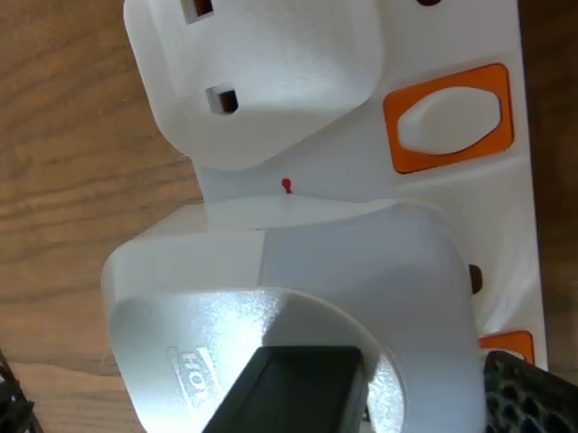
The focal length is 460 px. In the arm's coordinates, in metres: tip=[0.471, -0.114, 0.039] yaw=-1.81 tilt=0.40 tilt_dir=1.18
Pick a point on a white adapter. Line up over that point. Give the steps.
White adapter: pixel (335, 88)
Where the gripper would land: (227, 405)
Offset right in the picture: about 0.014 m
Offset up in the picture: about 0.062 m
Picture right, in the arm's axes = (cos(yaw), sin(yaw)) = (cos(-1.81), sin(-1.81)) = (-0.237, -0.972)
Picture up, in the arm's axes = (-sin(yaw), cos(yaw)) = (0.972, -0.237)
Move = offset right * picture right + offset up * picture up = 0.014 * (-0.237, -0.972) + 0.062 * (0.972, -0.237) = (0.057, -0.028) m
Target = tip + move = (0.471, -0.114) + (0.057, -0.028) = (0.528, -0.142) m
Length of the move = sqrt(0.057^2 + (-0.028)^2) = 0.064 m
Already lined up (within 0.02 m)? 0.064 >= 0.02, so no
